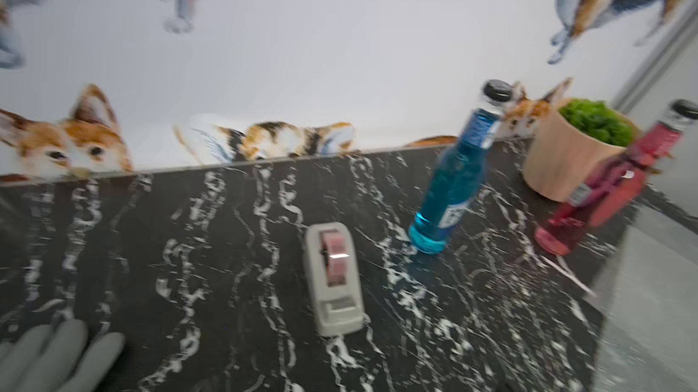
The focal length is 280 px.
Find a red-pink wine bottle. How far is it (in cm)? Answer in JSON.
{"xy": [612, 185], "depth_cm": 33.9}
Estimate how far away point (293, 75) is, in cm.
42.3
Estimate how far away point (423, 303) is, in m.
0.357
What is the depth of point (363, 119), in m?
0.511
